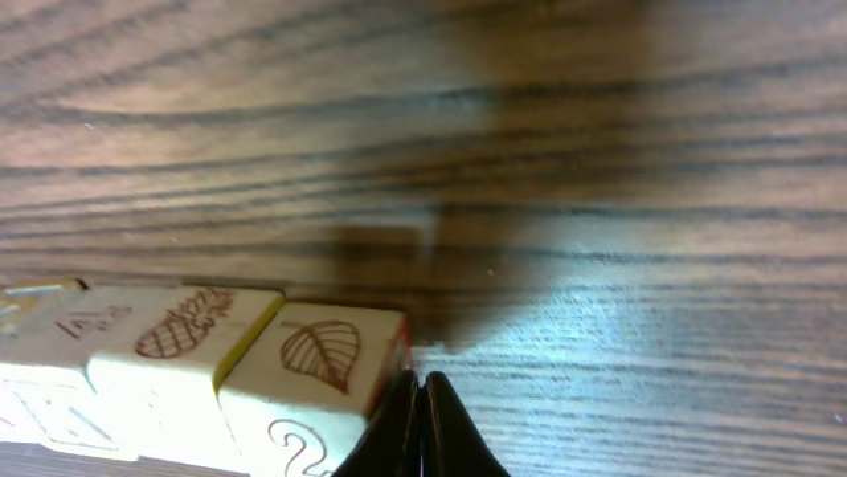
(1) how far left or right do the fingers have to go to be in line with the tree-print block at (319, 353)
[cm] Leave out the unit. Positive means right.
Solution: -2.0
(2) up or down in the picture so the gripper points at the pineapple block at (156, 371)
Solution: up
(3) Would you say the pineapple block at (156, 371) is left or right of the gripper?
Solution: left
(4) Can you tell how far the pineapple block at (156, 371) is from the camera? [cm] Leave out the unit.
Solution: 8.4
